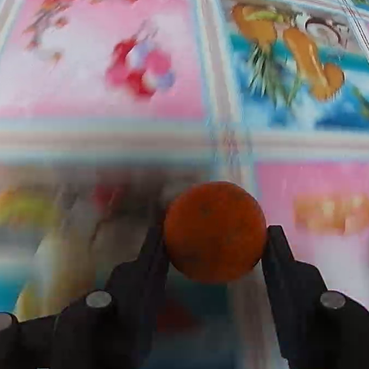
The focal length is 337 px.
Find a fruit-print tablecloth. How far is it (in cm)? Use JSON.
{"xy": [109, 46], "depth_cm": 18.6}
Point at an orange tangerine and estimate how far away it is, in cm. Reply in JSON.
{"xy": [215, 230], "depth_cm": 10.3}
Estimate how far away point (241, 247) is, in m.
0.103
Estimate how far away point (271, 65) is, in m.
0.211
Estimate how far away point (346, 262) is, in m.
0.157
